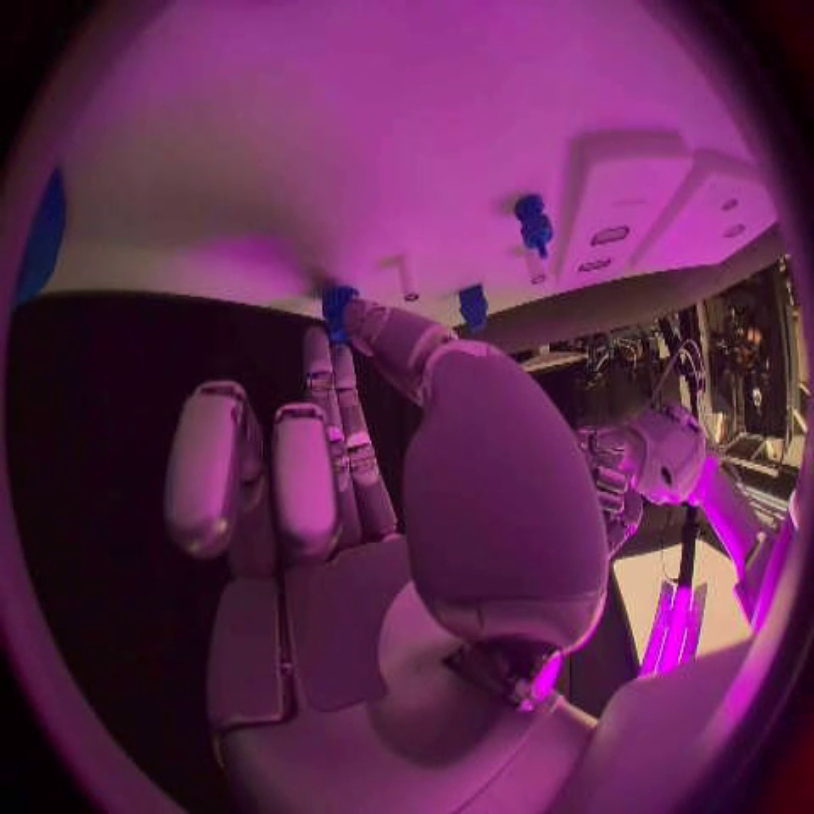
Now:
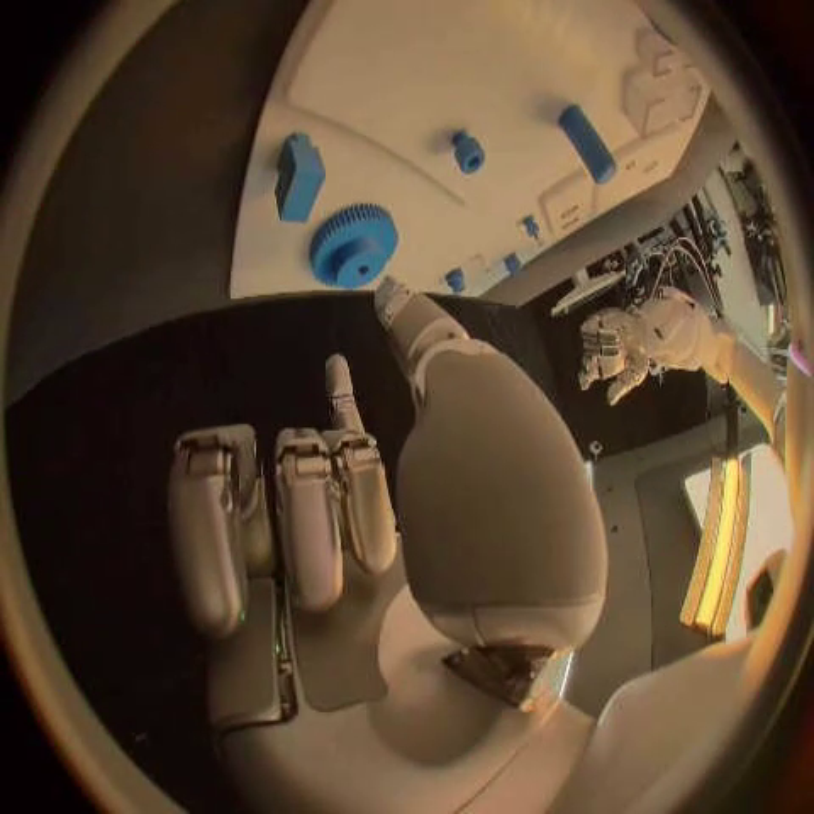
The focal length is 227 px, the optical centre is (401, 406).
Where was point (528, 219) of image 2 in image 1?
[531, 201]
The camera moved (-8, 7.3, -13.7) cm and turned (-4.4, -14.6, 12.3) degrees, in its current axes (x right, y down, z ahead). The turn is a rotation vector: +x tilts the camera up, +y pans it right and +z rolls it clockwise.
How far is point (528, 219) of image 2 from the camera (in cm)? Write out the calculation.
In image 1: (531, 201)
Lens distortion: too large to triangulate
Estimated depth: about 18.8 cm
